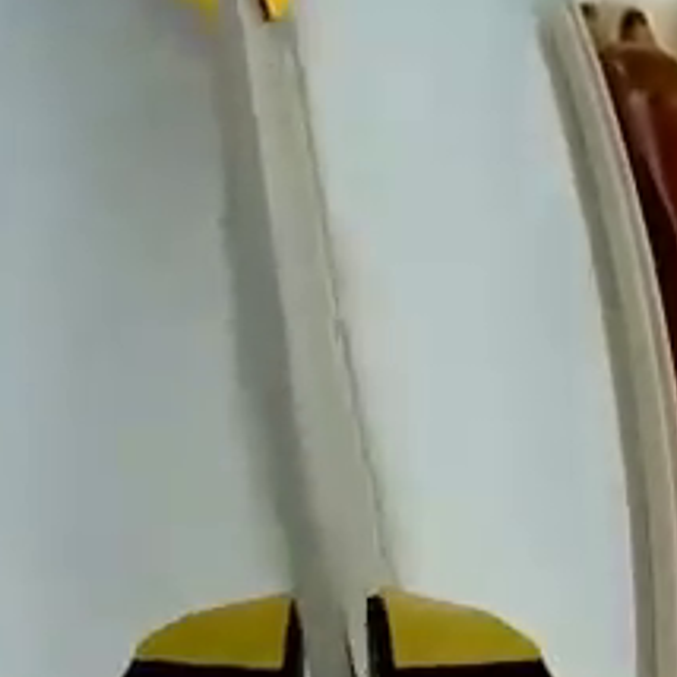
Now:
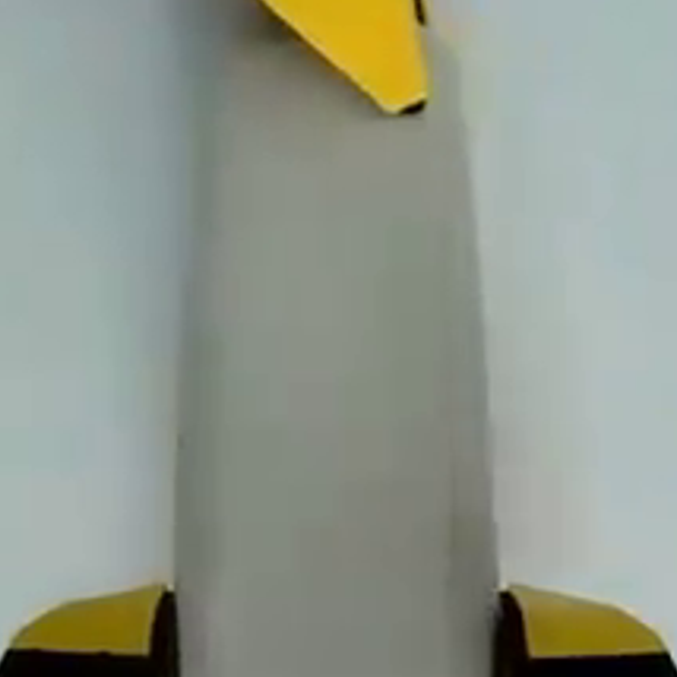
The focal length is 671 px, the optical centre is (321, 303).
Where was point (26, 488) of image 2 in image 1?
[418, 289]
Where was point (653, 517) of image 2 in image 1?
out of view
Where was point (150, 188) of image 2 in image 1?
[480, 61]
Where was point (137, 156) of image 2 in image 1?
[461, 38]
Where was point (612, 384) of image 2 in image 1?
out of view
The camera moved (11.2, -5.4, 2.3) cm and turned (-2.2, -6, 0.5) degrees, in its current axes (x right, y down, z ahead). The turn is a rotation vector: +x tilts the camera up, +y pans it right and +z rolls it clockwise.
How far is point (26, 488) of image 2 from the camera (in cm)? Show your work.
Same point in image 1: (418, 289)
Lens distortion: too large to triangulate
Estimated depth ≈ 14.4 cm
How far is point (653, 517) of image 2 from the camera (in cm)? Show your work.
Same point in image 1: out of view, so can't triangulate
Estimated depth ≈ 13.0 cm
